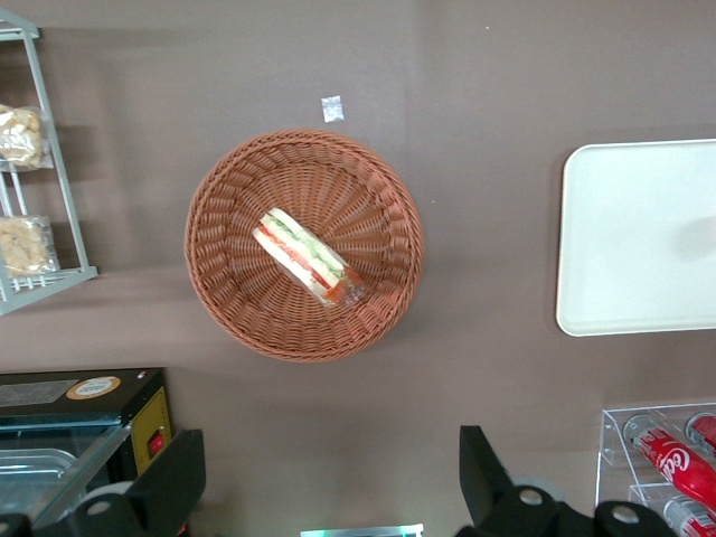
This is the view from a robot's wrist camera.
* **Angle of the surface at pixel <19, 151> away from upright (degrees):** 76 deg
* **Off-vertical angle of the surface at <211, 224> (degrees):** 30 deg
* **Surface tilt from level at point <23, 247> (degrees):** 7 deg
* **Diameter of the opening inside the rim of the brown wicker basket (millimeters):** 274 mm
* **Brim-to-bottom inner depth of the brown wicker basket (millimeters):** 47 mm
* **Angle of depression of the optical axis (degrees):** 78 deg
